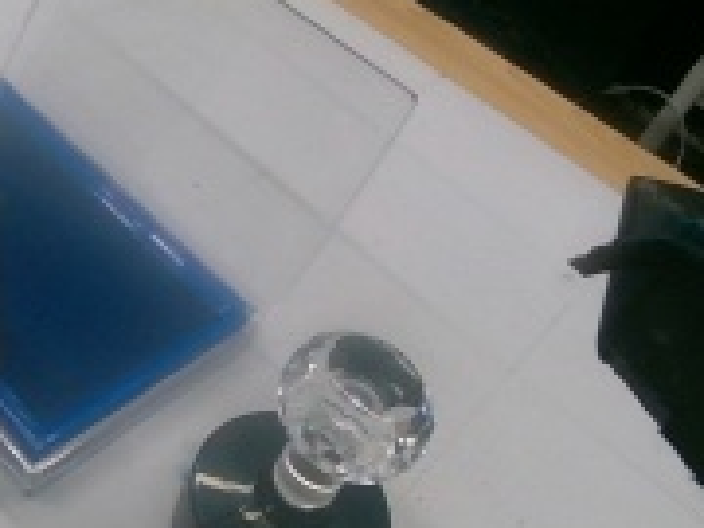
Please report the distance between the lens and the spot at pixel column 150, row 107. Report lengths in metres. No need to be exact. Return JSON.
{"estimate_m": 0.28}
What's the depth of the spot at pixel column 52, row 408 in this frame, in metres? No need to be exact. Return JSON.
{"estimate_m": 0.21}
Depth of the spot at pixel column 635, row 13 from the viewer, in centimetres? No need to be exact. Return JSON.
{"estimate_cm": 172}
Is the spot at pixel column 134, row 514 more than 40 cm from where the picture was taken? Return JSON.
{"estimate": false}
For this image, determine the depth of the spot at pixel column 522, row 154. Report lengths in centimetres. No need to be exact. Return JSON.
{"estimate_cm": 42}
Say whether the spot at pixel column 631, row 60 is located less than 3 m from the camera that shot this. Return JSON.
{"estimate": true}
